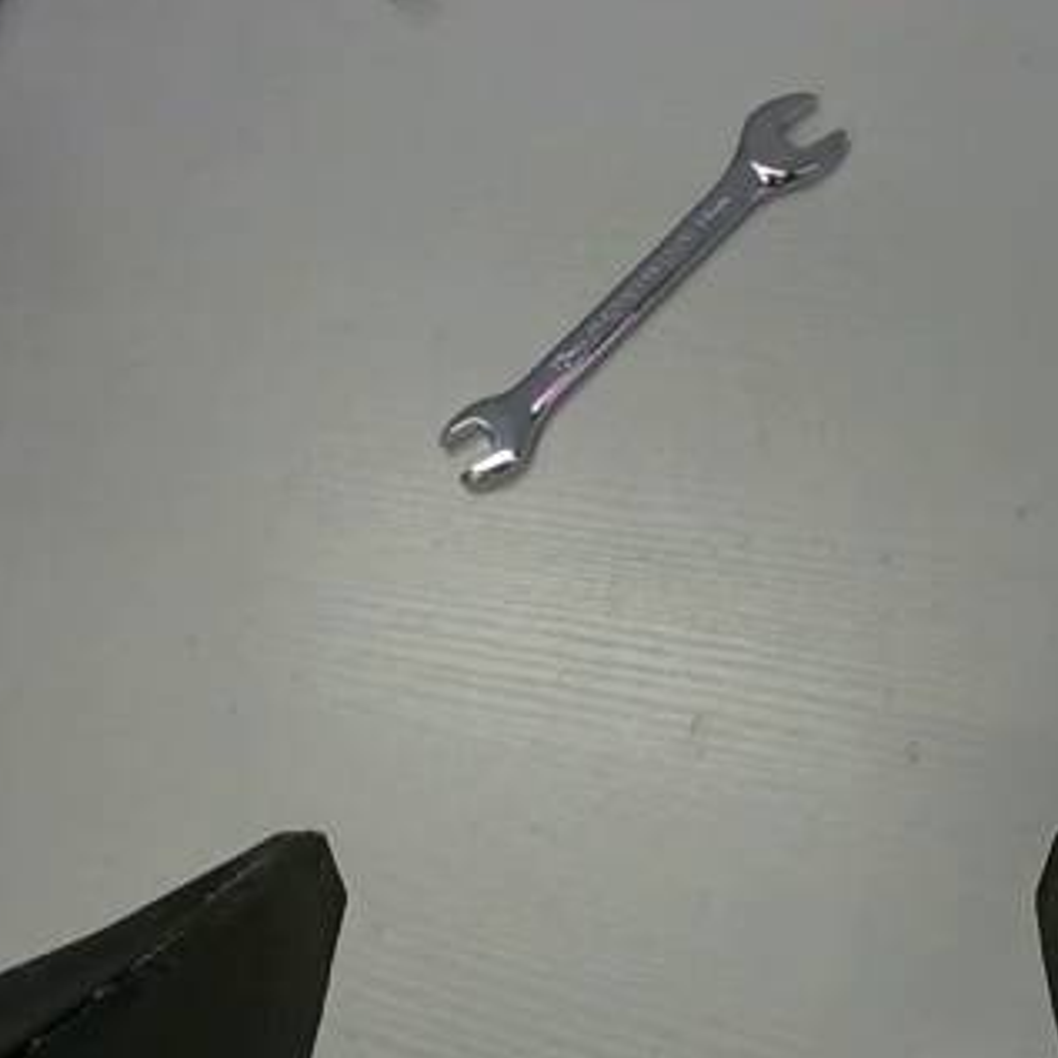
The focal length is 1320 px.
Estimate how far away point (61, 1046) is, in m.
0.09
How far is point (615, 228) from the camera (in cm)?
37.7
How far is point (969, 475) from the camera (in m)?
0.33
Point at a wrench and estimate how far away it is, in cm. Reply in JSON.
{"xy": [645, 288], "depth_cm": 36.7}
